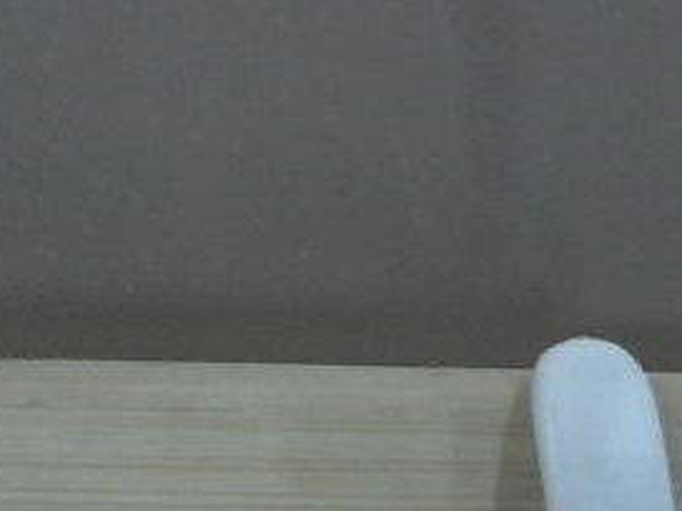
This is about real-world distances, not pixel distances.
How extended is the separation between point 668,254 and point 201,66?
3.12 inches

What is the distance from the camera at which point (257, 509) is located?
172 mm

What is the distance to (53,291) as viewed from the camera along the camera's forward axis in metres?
0.19

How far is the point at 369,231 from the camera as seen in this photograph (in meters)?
0.18

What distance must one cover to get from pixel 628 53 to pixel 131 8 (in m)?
0.08

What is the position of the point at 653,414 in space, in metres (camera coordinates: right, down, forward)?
(0.043, 0.022, 0.161)

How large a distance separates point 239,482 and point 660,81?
8.8cm

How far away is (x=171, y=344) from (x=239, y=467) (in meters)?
0.03

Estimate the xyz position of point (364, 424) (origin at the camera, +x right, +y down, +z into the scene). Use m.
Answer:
(0.004, 0.024, 0.171)

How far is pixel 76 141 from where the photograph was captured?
18.7cm

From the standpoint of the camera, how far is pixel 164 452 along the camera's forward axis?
0.567 ft

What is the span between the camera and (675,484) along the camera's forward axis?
0.544 ft

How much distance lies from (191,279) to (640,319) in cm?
7.1

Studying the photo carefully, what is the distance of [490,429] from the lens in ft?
0.56

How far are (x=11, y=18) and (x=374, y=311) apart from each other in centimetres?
7.3

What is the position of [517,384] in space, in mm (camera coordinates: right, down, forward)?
(26, 19, 170)

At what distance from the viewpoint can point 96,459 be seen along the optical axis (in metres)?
0.17

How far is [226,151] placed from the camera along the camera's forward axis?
185 mm
